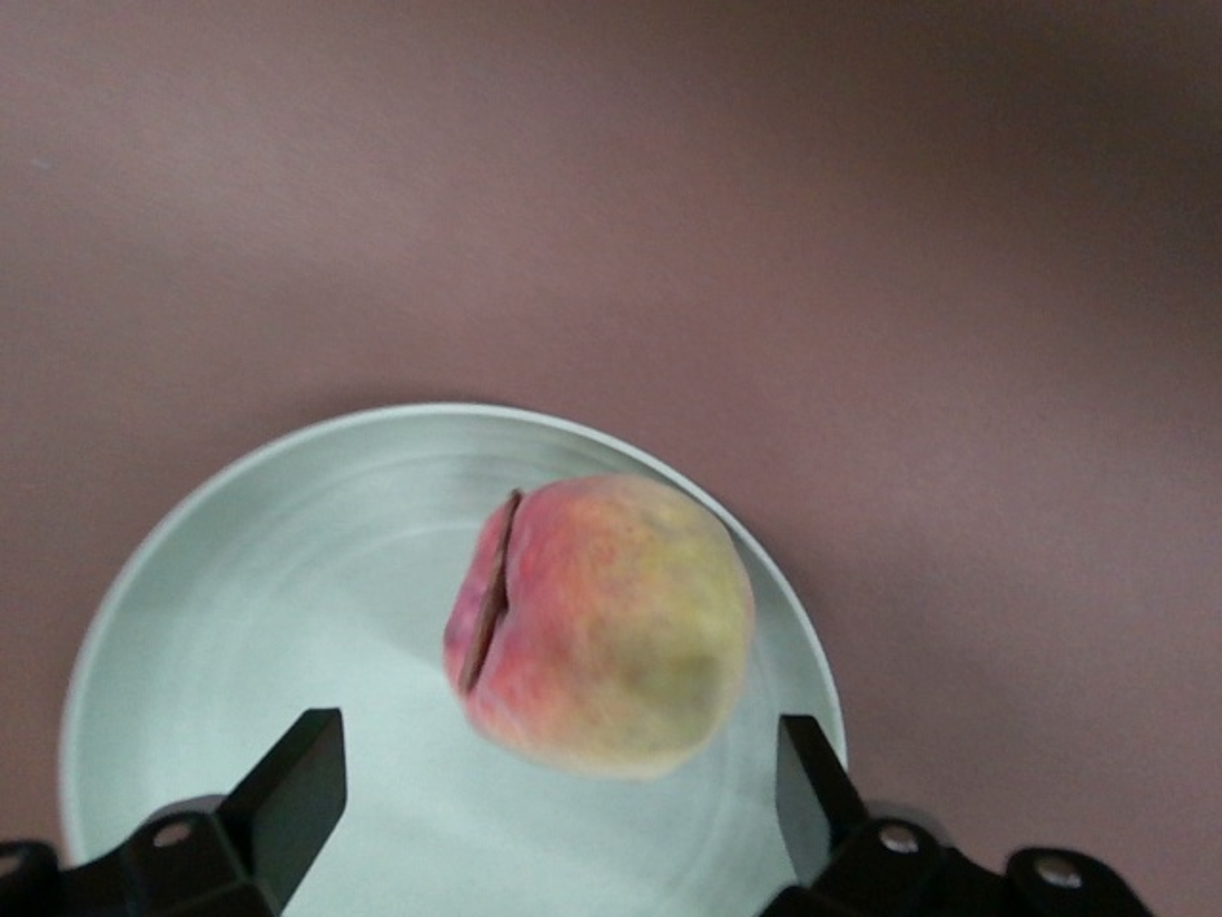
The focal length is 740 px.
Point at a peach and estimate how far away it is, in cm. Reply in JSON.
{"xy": [600, 621], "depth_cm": 15.8}
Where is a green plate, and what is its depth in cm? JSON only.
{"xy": [287, 574], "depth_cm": 22.5}
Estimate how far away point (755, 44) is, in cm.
22.1
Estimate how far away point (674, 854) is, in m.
0.236
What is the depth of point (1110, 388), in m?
0.230
